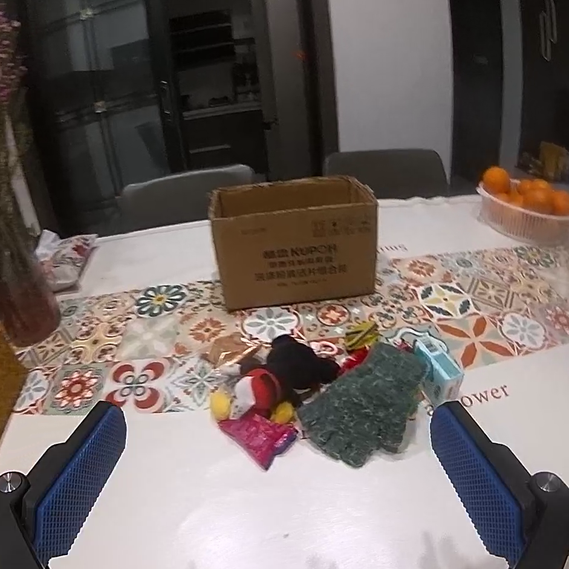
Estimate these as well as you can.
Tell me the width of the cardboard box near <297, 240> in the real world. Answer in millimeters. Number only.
230
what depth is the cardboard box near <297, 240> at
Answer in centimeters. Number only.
51.1
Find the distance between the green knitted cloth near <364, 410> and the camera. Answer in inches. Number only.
13.4
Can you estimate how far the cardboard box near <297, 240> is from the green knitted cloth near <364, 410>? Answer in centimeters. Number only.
25.9
